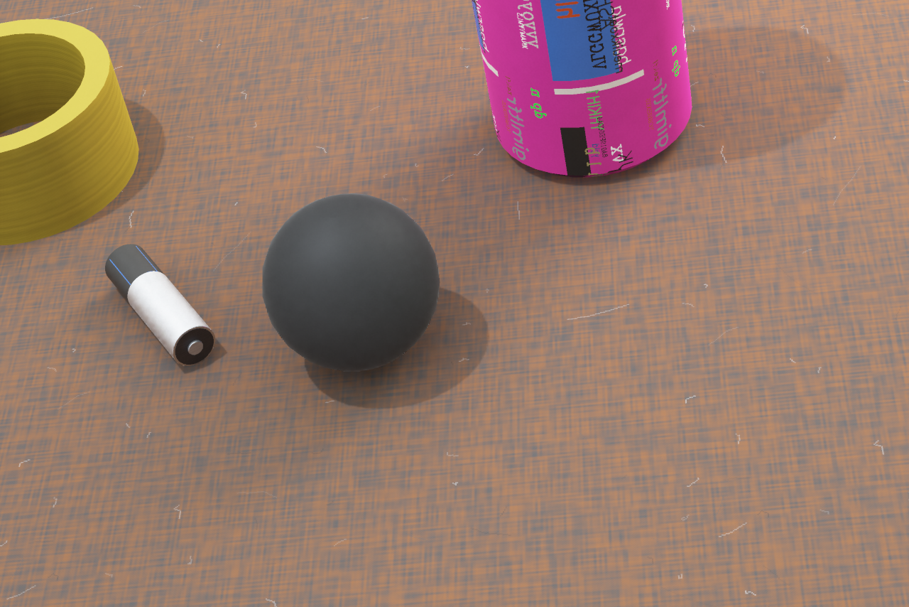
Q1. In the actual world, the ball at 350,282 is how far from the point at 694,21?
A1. Looks like 25.8 centimeters.

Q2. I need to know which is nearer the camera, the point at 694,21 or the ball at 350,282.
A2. The ball at 350,282 sits closer.

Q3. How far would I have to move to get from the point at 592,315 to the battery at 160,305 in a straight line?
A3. Roughly 16.9 centimeters.

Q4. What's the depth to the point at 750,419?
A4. Somewhere near 74.4 centimeters.

